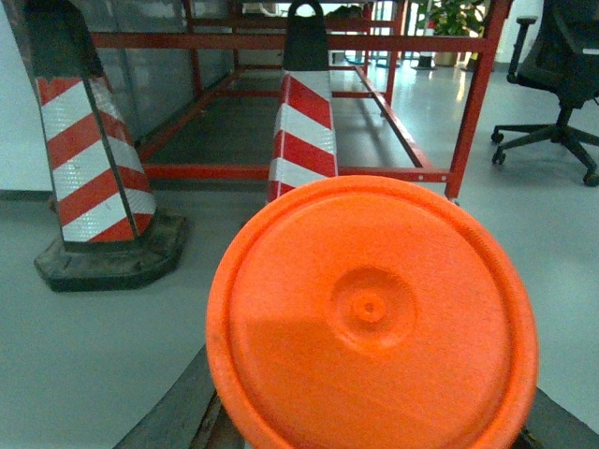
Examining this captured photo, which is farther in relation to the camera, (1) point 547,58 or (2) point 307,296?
(1) point 547,58

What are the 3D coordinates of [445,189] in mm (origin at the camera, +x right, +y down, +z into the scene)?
(518, -162, 1404)

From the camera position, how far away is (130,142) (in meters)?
1.009

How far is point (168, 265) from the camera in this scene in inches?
40.62

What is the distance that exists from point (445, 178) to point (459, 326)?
137.4 cm

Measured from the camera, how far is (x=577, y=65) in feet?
4.820

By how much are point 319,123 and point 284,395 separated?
928 mm

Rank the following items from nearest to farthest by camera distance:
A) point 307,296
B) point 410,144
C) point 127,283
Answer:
point 307,296 < point 127,283 < point 410,144

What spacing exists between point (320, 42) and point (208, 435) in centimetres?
93.5

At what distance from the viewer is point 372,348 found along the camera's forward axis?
0.207ft

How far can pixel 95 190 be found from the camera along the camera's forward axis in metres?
0.934

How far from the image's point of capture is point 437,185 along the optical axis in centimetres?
153.8

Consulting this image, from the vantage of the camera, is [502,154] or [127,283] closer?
[127,283]

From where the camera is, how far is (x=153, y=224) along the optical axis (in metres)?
1.123

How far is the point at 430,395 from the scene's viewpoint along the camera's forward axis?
61mm

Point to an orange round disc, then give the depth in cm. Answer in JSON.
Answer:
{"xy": [370, 314], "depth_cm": 6.3}

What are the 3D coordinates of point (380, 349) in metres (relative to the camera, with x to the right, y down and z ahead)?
(0.012, 0.020, 0.063)

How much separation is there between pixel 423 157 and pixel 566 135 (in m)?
0.869
